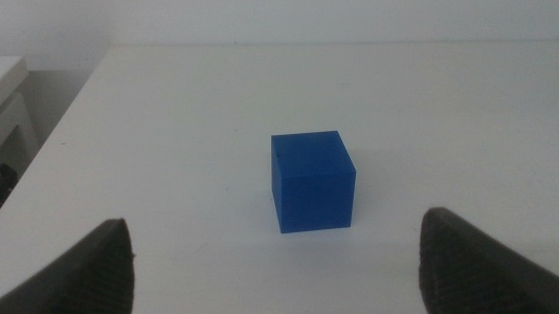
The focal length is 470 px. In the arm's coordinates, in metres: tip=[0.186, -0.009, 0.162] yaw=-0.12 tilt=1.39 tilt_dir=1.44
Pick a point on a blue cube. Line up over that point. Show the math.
Blue cube: at (312, 180)
Spot straight below the gripper: below the image
Gap right in the image: about 0.029 m
Gap up in the image: about 0.161 m
Image right, in the arm's axes = (cos(yaw), sin(yaw)) = (cos(-0.12), sin(-0.12)) = (0.993, -0.120)
Image up, in the arm's axes = (-sin(yaw), cos(yaw)) = (0.120, 0.993)
Move = gap right * image right + gap up * image up = 0.029 * (0.993, -0.120) + 0.161 * (0.120, 0.993) = (0.048, 0.156) m
New position = tip + move = (0.186, -0.009) + (0.048, 0.156) = (0.234, 0.147) m
Distance to move = sqrt(0.048^2 + 0.156^2) = 0.163 m
Already lined up (within 0.02 m)? 0.163 >= 0.02, so no
